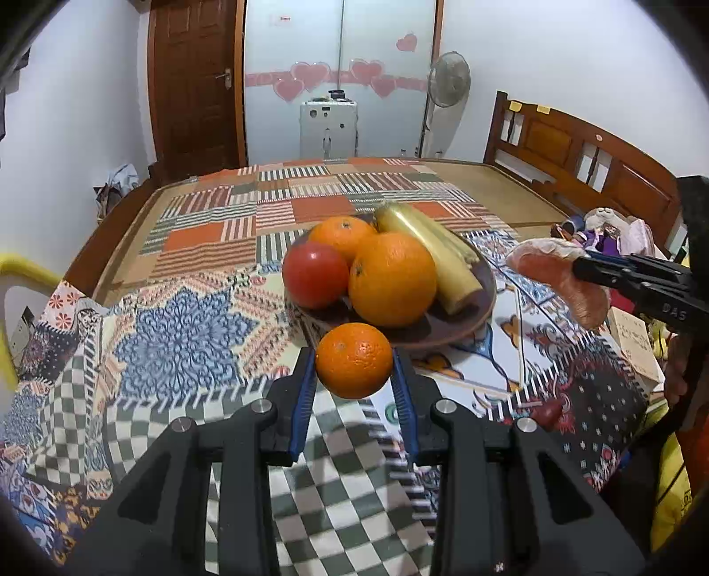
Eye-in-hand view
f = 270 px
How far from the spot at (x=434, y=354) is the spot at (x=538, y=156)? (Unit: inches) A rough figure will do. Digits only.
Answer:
60
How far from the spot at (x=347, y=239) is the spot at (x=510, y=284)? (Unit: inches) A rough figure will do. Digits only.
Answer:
8
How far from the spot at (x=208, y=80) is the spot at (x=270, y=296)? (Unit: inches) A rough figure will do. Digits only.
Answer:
103
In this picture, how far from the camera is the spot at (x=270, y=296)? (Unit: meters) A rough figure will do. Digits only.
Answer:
0.24
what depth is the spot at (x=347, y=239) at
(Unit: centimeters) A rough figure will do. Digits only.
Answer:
22
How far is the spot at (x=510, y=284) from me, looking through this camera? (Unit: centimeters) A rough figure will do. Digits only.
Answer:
27
